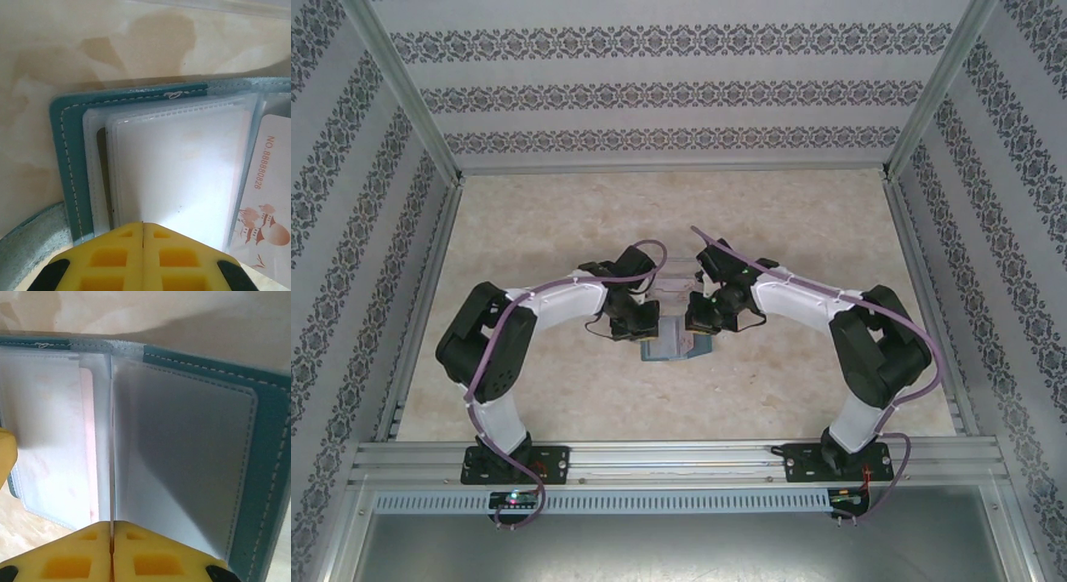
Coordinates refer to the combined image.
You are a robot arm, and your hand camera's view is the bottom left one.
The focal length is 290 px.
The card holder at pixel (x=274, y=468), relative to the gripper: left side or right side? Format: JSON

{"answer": "right"}

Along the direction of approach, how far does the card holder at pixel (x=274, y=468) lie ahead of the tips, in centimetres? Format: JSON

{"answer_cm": 1.1}

